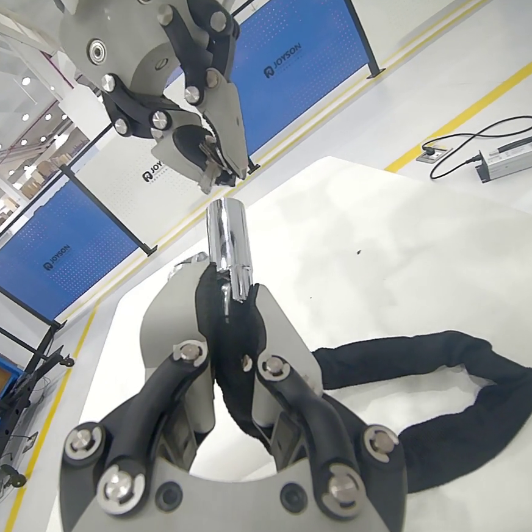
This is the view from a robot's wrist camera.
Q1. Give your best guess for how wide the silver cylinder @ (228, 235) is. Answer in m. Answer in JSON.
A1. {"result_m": 0.018}

